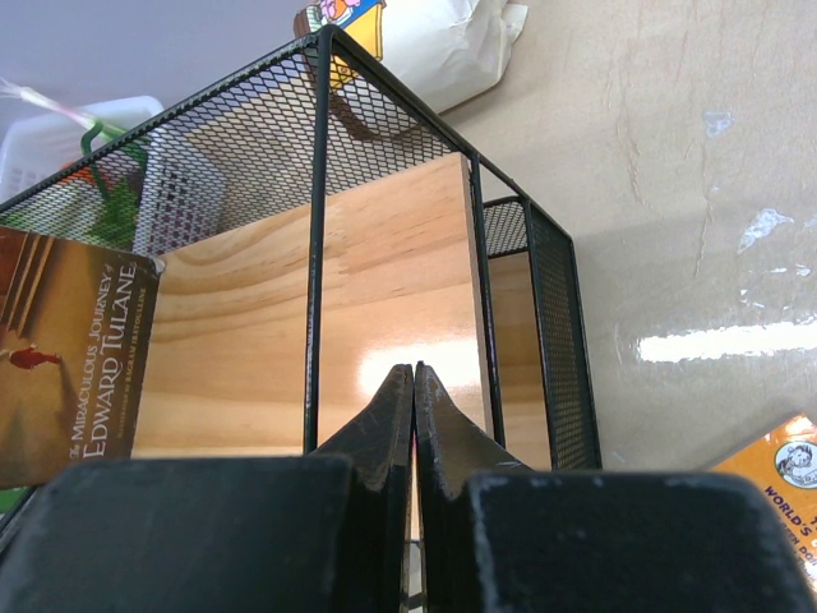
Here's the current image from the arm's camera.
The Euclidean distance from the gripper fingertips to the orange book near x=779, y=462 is 8.6 inches.
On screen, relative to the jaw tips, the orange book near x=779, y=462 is lower.
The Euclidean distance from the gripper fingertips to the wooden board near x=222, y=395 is 5.9 inches.
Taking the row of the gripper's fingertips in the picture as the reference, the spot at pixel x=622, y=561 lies below it.
